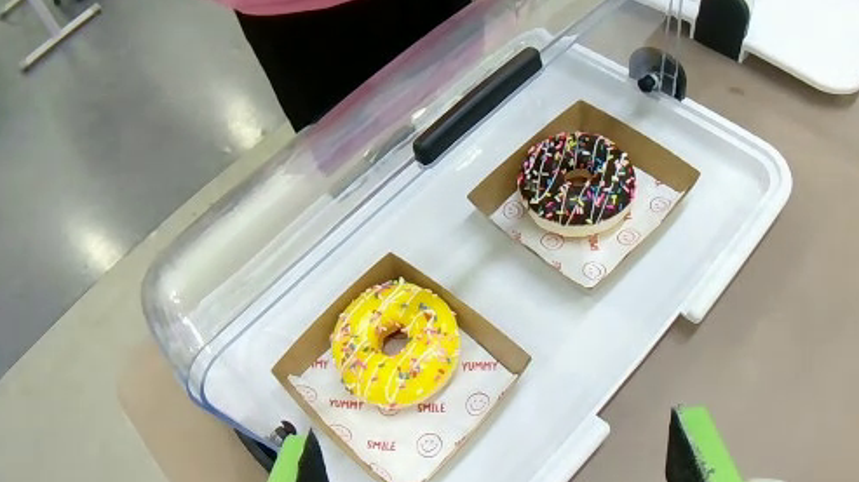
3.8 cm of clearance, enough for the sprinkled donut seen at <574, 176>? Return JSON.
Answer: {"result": false}
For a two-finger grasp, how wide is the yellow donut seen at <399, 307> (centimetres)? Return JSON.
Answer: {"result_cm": 9.0}
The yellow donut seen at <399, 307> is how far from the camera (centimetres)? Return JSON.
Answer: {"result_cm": 44.8}
